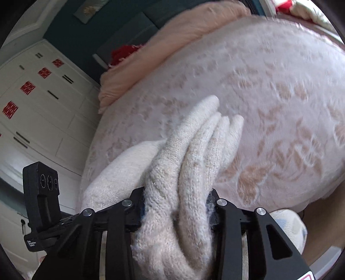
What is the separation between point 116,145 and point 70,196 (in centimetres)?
100.3

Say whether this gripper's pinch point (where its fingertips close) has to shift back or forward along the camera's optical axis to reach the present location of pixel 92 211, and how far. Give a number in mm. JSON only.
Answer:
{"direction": "back", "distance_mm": 63}

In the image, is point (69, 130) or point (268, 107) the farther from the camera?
point (69, 130)

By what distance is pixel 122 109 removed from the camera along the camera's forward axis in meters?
0.811

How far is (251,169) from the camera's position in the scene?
0.734 feet

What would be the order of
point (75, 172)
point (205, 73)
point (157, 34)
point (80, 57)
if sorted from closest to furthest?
point (205, 73) → point (157, 34) → point (75, 172) → point (80, 57)

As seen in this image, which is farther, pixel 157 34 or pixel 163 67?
pixel 157 34

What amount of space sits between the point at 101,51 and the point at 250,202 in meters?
2.255

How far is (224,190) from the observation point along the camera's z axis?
235 mm

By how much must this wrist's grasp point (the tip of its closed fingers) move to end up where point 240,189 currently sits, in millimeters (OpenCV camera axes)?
(127, 49, 89)

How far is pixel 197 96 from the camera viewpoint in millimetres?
430

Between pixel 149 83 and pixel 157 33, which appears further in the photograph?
pixel 157 33

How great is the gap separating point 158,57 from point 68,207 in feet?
5.240

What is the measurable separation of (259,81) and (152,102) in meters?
0.466

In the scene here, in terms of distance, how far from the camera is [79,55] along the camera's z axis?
4.466ft

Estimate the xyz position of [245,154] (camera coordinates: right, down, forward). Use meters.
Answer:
(0.149, 0.022, 0.245)

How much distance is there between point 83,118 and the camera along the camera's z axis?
149.8cm

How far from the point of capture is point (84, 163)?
52.00 inches

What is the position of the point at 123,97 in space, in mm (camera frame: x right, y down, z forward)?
(-385, -366, 944)

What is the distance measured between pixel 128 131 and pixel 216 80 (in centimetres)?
43.7

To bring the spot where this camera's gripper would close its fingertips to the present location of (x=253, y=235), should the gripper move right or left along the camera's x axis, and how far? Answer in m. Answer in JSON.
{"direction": "right", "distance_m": 0.046}

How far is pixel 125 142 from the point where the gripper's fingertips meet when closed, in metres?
0.480

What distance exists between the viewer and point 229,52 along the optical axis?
0.466 m

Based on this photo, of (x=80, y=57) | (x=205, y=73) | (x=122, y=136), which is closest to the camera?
(x=205, y=73)

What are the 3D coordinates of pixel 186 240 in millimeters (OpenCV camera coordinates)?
(9, 64, 71)

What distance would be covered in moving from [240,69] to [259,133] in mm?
278

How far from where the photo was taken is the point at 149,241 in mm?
69
